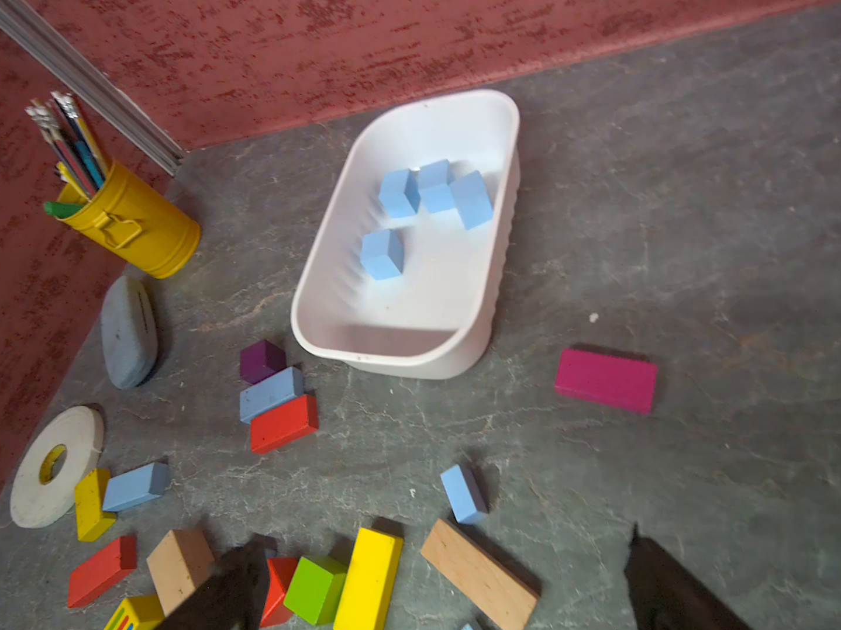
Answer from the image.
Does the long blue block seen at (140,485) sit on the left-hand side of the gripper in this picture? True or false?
true

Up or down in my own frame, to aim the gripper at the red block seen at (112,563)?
down

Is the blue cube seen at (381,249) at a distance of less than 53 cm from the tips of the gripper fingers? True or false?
true

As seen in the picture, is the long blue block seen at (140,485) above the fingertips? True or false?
true

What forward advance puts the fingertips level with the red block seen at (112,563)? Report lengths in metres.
0.167 m

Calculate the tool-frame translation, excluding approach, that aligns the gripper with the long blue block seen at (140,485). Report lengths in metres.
0.290 m left / 0.192 m down

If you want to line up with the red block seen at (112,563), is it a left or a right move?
left

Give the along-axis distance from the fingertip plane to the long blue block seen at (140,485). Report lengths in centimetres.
21.4 cm

